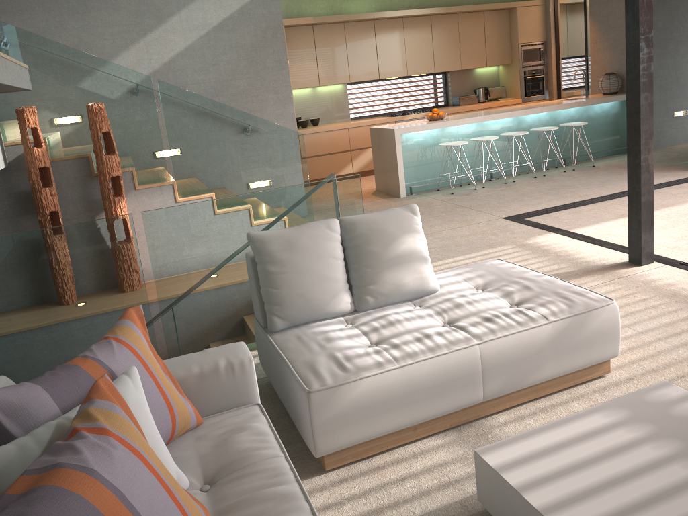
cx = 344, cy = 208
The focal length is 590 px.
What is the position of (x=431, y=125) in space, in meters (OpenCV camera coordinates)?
(1.15, -1.08, 7.76)

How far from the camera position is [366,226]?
310cm

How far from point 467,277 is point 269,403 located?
1.29 metres

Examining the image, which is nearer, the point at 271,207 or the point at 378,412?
the point at 378,412

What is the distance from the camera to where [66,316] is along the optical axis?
10.7ft

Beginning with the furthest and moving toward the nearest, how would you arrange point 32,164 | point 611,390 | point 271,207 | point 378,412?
point 32,164 → point 271,207 → point 611,390 → point 378,412

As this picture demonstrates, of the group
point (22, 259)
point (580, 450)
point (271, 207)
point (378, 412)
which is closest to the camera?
point (580, 450)

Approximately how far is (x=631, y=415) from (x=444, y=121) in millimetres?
5954

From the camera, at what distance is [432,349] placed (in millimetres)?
2543

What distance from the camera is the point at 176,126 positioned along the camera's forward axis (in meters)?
5.34

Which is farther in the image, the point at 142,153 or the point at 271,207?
the point at 142,153

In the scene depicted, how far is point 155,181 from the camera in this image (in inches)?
211

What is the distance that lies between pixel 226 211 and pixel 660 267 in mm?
3113

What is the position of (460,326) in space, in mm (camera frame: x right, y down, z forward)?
(536, 546, 2729)

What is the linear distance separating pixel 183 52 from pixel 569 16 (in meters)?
7.65

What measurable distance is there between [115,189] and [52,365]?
2.13 metres

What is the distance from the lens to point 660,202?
612 centimetres

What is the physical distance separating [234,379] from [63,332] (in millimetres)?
1515

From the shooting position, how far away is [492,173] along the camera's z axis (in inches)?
323

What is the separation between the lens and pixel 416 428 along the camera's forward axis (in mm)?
2560

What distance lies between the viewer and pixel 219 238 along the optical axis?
3.49 m

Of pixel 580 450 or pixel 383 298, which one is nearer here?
pixel 580 450

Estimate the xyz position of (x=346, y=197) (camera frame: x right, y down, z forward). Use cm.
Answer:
(1, -7, 374)
